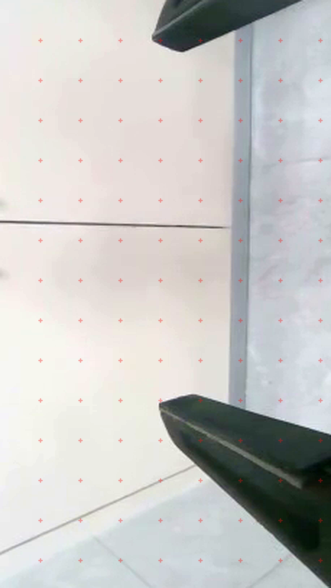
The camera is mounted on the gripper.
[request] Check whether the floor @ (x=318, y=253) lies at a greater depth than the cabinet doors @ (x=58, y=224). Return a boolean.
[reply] true
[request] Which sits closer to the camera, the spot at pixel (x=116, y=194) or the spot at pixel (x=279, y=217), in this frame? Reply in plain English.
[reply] The closer one is the spot at pixel (x=116, y=194).
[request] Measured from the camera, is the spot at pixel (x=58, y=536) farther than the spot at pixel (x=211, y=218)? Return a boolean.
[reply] false
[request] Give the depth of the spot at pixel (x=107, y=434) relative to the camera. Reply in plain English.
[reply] Around 686 mm.
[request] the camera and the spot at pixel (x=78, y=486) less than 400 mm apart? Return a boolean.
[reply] false
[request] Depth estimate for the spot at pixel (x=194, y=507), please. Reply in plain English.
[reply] Around 756 mm.
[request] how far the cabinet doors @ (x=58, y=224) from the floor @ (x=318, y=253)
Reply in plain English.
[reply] That's roughly 472 mm.
